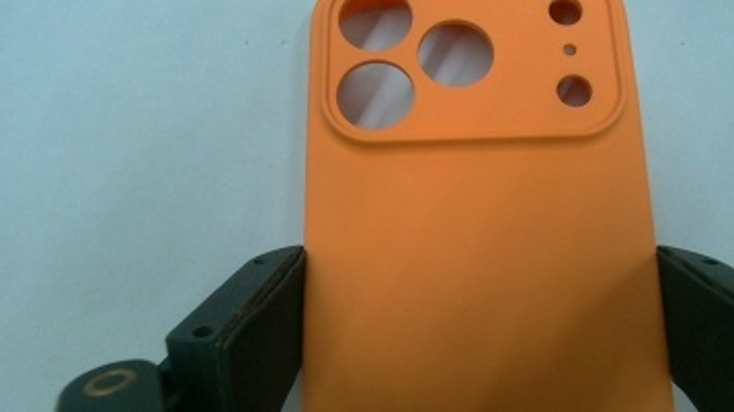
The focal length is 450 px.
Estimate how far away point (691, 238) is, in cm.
10.6
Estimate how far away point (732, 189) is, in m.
0.108
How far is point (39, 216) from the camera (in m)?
0.108
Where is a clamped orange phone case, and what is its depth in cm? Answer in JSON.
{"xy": [488, 386], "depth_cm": 7.8}
